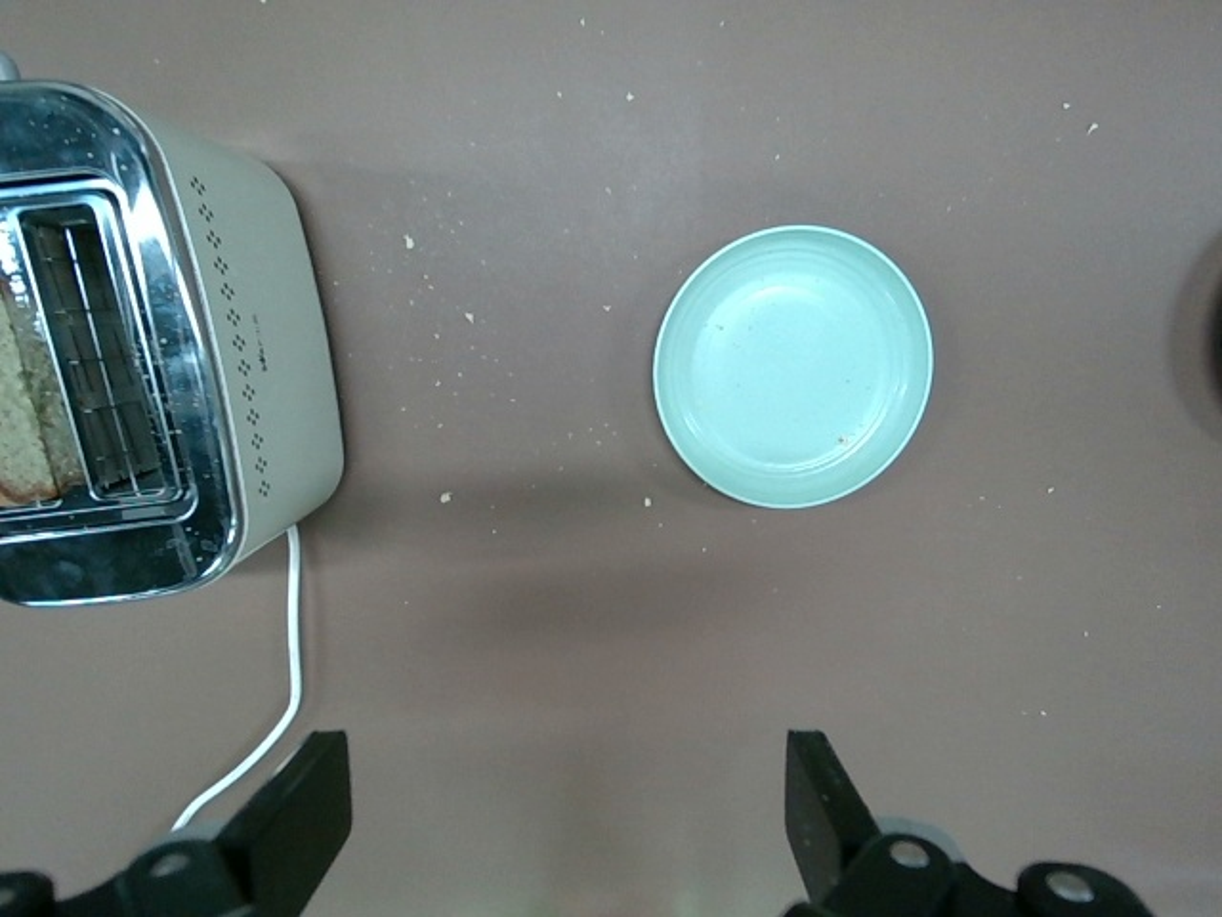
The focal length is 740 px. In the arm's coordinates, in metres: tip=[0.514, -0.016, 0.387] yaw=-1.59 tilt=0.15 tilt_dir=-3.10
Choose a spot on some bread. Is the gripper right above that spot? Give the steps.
Bread: pixel (41, 457)
Going straight down, the gripper lands at: (597, 426)
Offset right in the image ~ -0.264 m
Offset up in the image ~ 0.027 m (measured in the arm's xy plane; from this camera angle, the point appears below the landing spot)
Image right, in the arm's axes = (cos(yaw), sin(yaw)) = (cos(-1.59), sin(-1.59)) = (-0.019, -1.000)
Image up, in the arm's axes = (-sin(yaw), cos(yaw)) = (1.000, -0.019)
Move = offset right * image right + offset up * image up = -0.264 * (-0.019, -1.000) + 0.027 * (1.000, -0.019) = (0.032, 0.263) m
Goal = tip + move = (0.514, -0.016) + (0.032, 0.263) = (0.546, 0.247) m
Length of the move = sqrt(0.032**2 + 0.263**2) = 0.265 m
Lined up (within 0.02 m)? 0.265 >= 0.02, so no
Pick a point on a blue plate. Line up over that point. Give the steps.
Blue plate: pixel (795, 344)
Going straight down, the gripper lands at: (597, 426)
Offset right in the image ~ 0.143 m
Offset up in the image ~ 0.057 m
Image right, in the arm's axes = (cos(yaw), sin(yaw)) = (cos(-1.59), sin(-1.59)) = (-0.019, -1.000)
Image up, in the arm's axes = (-sin(yaw), cos(yaw)) = (1.000, -0.019)
Move = offset right * image right + offset up * image up = 0.143 * (-0.019, -1.000) + 0.057 * (1.000, -0.019) = (0.054, -0.144) m
Goal = tip + move = (0.514, -0.016) + (0.054, -0.144) = (0.568, -0.160) m
Length of the move = sqrt(0.054**2 + (-0.144)**2) = 0.154 m
Already lined up (within 0.02 m)? 0.154 >= 0.02, so no
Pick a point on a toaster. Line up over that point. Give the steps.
Toaster: pixel (172, 411)
Going straight down, the gripper lands at: (597, 426)
Offset right in the image ~ -0.202 m
Offset up in the image ~ 0.046 m
Image right, in the arm's axes = (cos(yaw), sin(yaw)) = (cos(-1.59), sin(-1.59)) = (-0.019, -1.000)
Image up, in the arm's axes = (-sin(yaw), cos(yaw)) = (1.000, -0.019)
Move = offset right * image right + offset up * image up = -0.202 * (-0.019, -1.000) + 0.046 * (1.000, -0.019) = (0.050, 0.201) m
Goal = tip + move = (0.514, -0.016) + (0.050, 0.201) = (0.564, 0.185) m
Length of the move = sqrt(0.050**2 + 0.201**2) = 0.207 m
Already lined up (within 0.02 m)? 0.207 >= 0.02, so no
